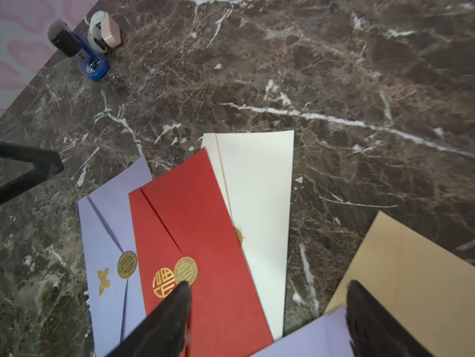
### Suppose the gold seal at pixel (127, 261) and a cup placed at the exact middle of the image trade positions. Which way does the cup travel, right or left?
left

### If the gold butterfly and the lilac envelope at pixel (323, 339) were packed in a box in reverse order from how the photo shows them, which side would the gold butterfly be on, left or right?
right

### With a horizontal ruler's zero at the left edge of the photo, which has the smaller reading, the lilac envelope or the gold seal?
the gold seal

